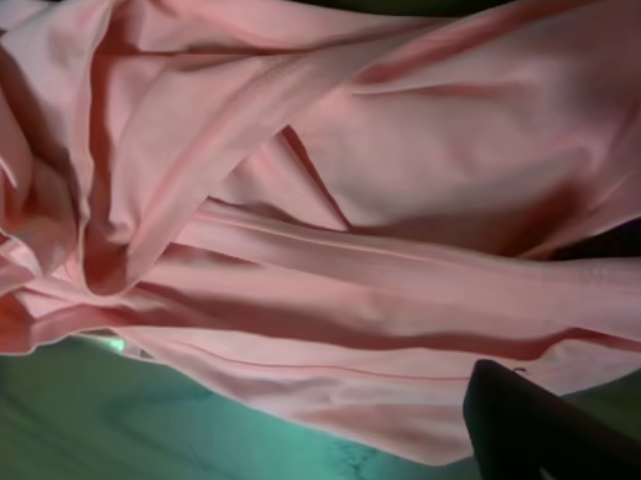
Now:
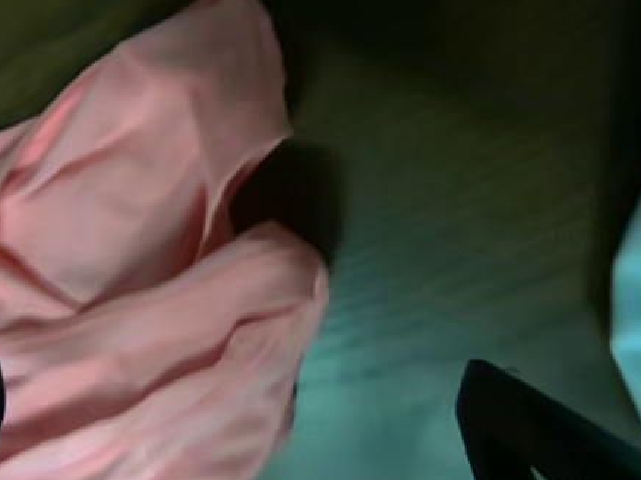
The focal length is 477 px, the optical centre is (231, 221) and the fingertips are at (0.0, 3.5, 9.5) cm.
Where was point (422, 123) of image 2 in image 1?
out of view
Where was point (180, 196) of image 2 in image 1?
[535, 177]
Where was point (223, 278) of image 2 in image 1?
[603, 289]
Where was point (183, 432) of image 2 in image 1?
[404, 392]
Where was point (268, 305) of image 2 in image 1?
[632, 336]
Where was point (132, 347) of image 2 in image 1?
[417, 296]
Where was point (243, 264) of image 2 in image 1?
out of view
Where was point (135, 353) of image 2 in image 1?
[414, 302]
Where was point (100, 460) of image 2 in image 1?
[287, 374]
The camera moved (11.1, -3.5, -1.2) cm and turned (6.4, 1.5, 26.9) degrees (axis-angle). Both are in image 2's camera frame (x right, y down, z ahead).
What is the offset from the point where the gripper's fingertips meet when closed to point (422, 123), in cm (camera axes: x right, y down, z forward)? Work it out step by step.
In image 1: out of view, so can't triangulate
Depth by eye ≈ 16.5 cm
Right of the camera = (x − centre x) × depth ÷ focal length = (422 − 231) × 16.5 ÷ 477 = 6.6 cm
Down from the camera = (y − centre y) × depth ÷ focal length = (123 − 221) × 16.5 ÷ 477 = -3.4 cm
From the fingertips = (right, down, depth) − fingertips = (6.6, -3.4, 16.5) − (0.0, 3.5, 9.5) = (6.6, -6.9, 7.0) cm
Between the fingers? no
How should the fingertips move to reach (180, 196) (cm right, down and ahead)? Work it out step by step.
In image 1: (535, 177)
Lens distortion: small
With the camera's turn undone = (535, 177) rotated by (-6.4, -1.5, -26.9) degrees = (474, 103)
Disparity in x = 474 − 180 = 294 px
Pixels from centre = 474 − 231 = 243 px
Depth = (focal length × move right − pixels from centre × move ahead) ÷ disparity = (477 × 11.1 − 243 × (-1.2)) ÷ 294 = (5294.7 − (-291.6)) ÷ 294 = 5586.3 ÷ 294 = 19.0 cm
Right of the camera = (x − centre x) × depth ÷ focal length = (180 − 231) × 19.0 ÷ 477 = -2.0 cm
Down from the camera = (y − centre y) × depth ÷ focal length = (196 − 221) × 19.0 ÷ 477 = -1.0 cm
From the fingertips = (right, down, depth) − fingertips = (-2.0, -1.0, 19.0) − (0.0, 3.5, 9.5) = (-2.0, -4.5, 9.5) cm
Between the fingers? no
